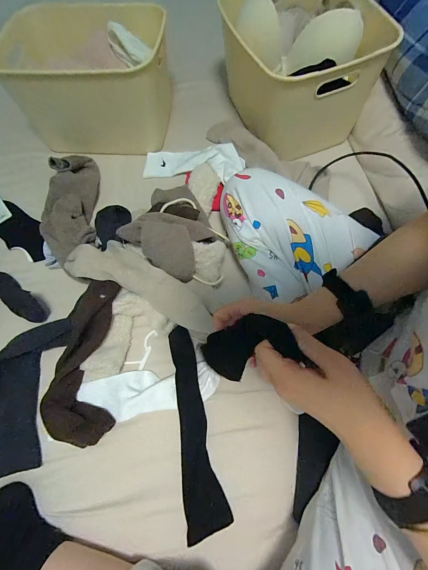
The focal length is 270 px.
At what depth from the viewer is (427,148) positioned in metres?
0.51

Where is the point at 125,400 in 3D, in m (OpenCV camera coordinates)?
(-0.145, 0.188, 0.435)

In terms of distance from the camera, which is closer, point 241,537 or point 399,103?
point 241,537

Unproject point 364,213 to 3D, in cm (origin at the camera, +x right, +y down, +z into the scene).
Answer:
(30.6, -14.7, 56.4)

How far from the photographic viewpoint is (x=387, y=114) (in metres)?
0.55

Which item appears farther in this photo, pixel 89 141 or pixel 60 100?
pixel 89 141

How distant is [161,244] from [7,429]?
39.4 centimetres

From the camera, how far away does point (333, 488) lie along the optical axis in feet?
1.21

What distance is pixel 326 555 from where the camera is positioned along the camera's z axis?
326 mm

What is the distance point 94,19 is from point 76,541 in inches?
39.41

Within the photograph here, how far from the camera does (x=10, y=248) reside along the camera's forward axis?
558 mm

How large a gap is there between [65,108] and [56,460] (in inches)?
26.93

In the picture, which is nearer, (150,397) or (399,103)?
(150,397)

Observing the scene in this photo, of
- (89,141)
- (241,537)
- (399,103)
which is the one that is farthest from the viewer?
(89,141)

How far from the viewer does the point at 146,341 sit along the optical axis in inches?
19.37

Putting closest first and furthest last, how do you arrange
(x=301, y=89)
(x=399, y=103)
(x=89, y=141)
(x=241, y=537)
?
(x=241, y=537), (x=301, y=89), (x=399, y=103), (x=89, y=141)

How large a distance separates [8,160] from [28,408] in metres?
0.60

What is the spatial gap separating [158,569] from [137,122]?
82.4 centimetres

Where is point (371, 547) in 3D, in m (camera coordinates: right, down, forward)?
(0.176, 0.294, 0.314)

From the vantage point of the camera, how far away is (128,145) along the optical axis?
2.309 feet

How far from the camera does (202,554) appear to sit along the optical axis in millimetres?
370

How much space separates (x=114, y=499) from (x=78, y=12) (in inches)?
37.47

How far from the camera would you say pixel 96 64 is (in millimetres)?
613
